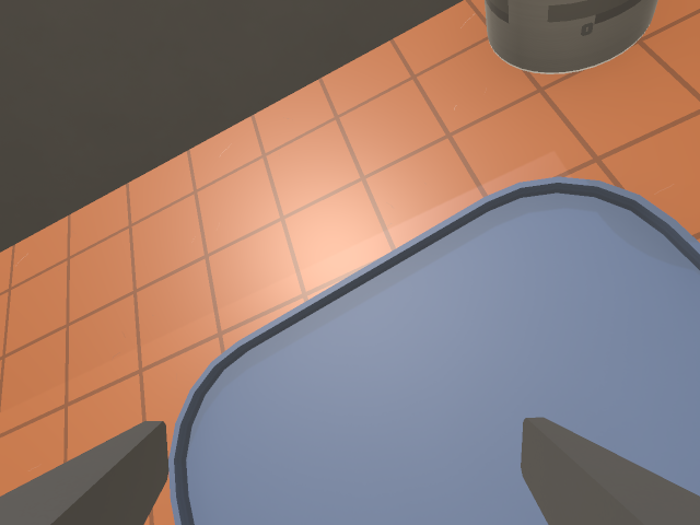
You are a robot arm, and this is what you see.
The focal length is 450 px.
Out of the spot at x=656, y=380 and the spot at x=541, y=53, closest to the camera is the spot at x=656, y=380.
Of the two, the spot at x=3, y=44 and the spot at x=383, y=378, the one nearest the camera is the spot at x=383, y=378.
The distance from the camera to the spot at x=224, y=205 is 25.1 centimetres.
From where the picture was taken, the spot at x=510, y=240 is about 18.4 centimetres away.
